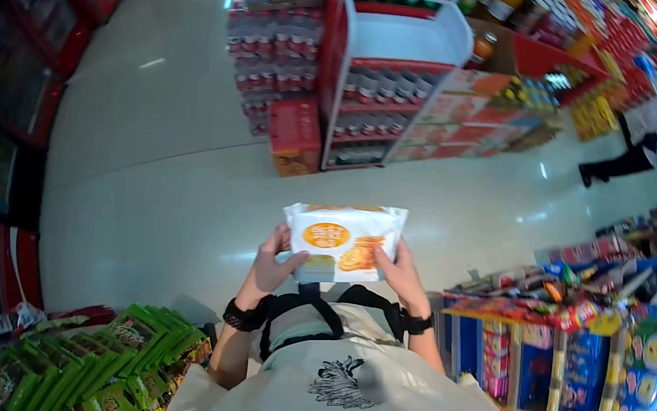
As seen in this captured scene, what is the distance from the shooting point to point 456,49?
683mm

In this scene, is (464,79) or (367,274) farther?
(464,79)

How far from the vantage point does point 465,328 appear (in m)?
1.101

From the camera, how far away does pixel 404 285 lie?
0.444 meters

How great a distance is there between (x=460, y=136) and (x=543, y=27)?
754 mm

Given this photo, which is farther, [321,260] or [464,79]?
[464,79]

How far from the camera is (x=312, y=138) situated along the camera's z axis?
1228 mm

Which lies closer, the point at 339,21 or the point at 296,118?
the point at 339,21

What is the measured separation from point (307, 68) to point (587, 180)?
301.3cm

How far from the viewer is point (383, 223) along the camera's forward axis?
45.4 cm

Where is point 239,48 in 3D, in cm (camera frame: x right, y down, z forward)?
(-36.6, -60.7, 92.3)

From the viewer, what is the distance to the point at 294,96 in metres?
1.238

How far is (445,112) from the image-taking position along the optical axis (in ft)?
3.451

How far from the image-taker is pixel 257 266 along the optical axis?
442 millimetres

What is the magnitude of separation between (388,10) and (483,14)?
42.3 cm

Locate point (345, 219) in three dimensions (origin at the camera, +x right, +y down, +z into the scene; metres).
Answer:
(0.027, 0.023, 0.442)

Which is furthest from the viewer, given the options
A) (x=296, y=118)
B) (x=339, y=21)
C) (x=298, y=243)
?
(x=296, y=118)

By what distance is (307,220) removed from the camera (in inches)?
17.25

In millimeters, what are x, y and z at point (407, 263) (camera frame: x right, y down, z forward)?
(134, 99, 458)

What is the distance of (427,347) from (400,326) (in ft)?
0.215

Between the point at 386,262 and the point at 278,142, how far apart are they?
3.016 feet

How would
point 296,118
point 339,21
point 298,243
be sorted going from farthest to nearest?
point 296,118, point 339,21, point 298,243

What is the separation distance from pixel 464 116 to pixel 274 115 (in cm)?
88.1
